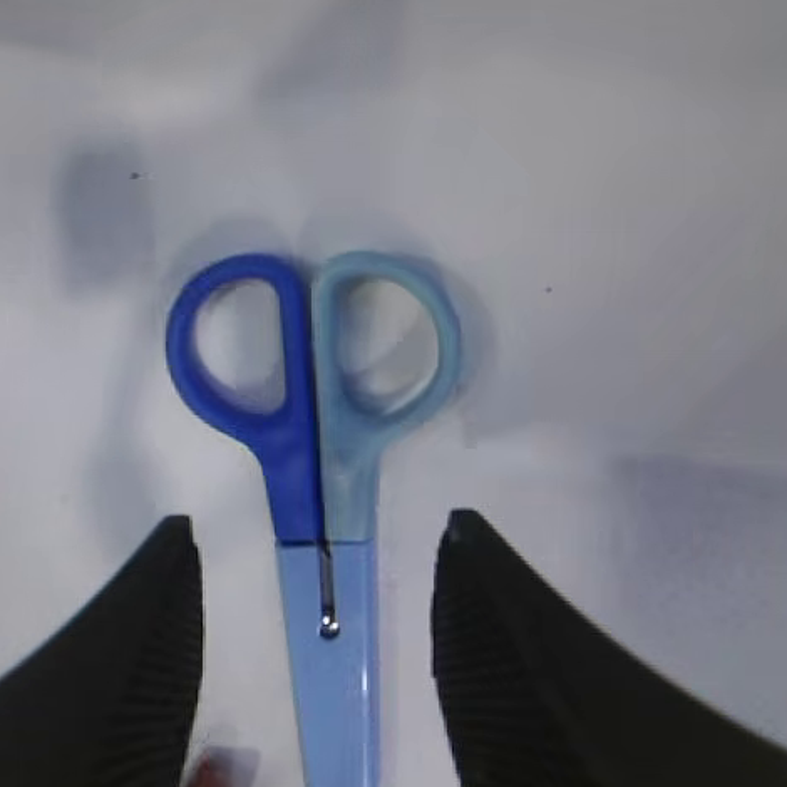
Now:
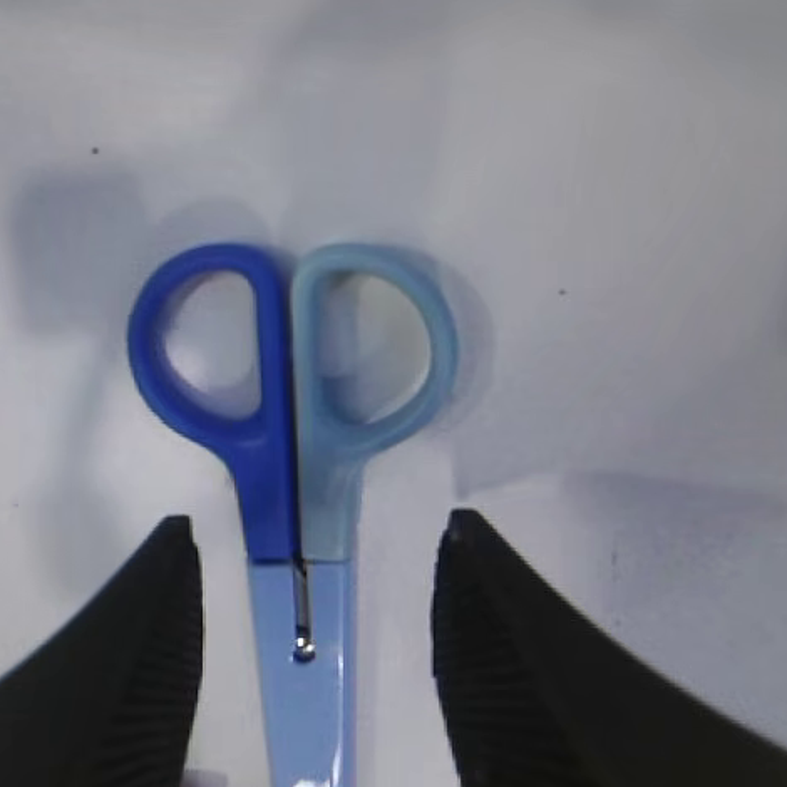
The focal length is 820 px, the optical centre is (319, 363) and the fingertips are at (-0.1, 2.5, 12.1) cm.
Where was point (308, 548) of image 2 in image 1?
[332, 530]
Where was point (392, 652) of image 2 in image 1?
[412, 630]
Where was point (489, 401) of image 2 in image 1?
[495, 388]
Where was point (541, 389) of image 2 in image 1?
[542, 380]
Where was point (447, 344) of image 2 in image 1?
[454, 342]
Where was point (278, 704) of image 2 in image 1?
[306, 679]
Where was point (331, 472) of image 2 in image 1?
[351, 460]
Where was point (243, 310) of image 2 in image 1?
[268, 314]
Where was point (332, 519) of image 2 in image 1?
[353, 503]
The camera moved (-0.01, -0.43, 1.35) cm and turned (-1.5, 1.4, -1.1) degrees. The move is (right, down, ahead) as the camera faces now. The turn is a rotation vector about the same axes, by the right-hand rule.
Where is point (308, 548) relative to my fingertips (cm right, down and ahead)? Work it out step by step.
Match in image 1: (332, 530)
Lens distortion: small
Corrected for the turn = (332, 530) rotated by (1.5, -1.4, 1.1) degrees = (309, 508)
Parallax in y = 508 − 548 = -40 px
Pixels from centre = 508 − 363 = 145 px
Depth = (focal length × move down − pixels from centre × move ahead) ÷ parallax = (820 × (-0.43) − 145 × 1.35) ÷ (-40) = (-352.6 − 195.75) ÷ (-40) = -548.35 ÷ (-40) = 13.7 cm
Right of the camera = (x − centre x) × depth ÷ focal length = (308 − 319) × 13.7 ÷ 820 = -0.2 cm
Down from the camera = (y − centre y) × depth ÷ focal length = (548 − 363) × 13.7 ÷ 820 = 3.1 cm
Offset = (right, down, depth) − fingertips = (-0.2, 3.1, 13.7) − (-0.1, 2.5, 12.1) = (-0.1, 0.6, 1.6) cm
Between the fingers? maybe
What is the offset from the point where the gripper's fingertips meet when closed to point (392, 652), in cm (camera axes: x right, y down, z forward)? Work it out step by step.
Match in image 1: (412, 630)
Lens distortion: small
Corrected for the turn = (412, 630) rotated by (1.5, -1.4, 1.1) degrees = (386, 607)
Parallax in y = 607 − 652 = -45 px
Pixels from centre = 607 − 363 = 244 px
Depth = (focal length × move down − pixels from centre × move ahead) ÷ parallax = (820 × (-0.43) − 244 × 1.35) ÷ (-45) = (-352.6 − 329.4) ÷ (-45) = -682 ÷ (-45) = 15.2 cm
Right of the camera = (x − centre x) × depth ÷ focal length = (392 − 319) × 15.2 ÷ 820 = 1.4 cm
Down from the camera = (y − centre y) × depth ÷ focal length = (652 − 363) × 15.2 ÷ 820 = 5.4 cm
Offset = (right, down, depth) − fingertips = (1.4, 5.4, 15.2) − (-0.1, 2.5, 12.1) = (1.5, 2.9, 3.1) cm
Between the fingers? no
